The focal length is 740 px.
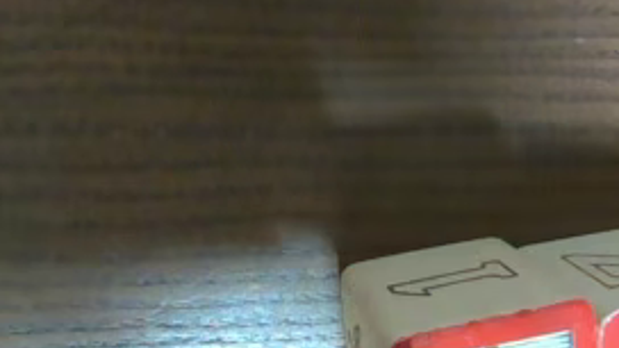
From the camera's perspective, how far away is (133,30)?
0.359ft

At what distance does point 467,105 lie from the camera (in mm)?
121

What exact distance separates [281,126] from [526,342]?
0.049 meters

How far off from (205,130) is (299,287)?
0.098 feet

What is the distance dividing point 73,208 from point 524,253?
7.2 centimetres

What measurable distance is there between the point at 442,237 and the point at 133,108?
0.178ft

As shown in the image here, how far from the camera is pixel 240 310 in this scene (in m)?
0.121

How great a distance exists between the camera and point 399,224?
0.123m

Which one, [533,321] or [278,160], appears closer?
[533,321]

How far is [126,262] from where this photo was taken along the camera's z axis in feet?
0.380

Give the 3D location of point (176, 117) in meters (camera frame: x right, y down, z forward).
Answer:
(-0.020, -0.009, 0.113)

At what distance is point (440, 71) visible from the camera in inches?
4.67

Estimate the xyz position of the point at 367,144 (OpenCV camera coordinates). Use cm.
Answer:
(0.9, -0.5, 11.9)

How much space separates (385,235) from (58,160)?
2.06 inches

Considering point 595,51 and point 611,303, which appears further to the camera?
point 595,51

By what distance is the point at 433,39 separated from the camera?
4.62 inches

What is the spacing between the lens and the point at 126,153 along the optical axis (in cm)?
11.3

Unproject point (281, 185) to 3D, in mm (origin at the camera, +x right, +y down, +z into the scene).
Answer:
(-4, 2, 118)

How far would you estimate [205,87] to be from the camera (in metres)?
0.113

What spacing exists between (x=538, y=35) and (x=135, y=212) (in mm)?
71
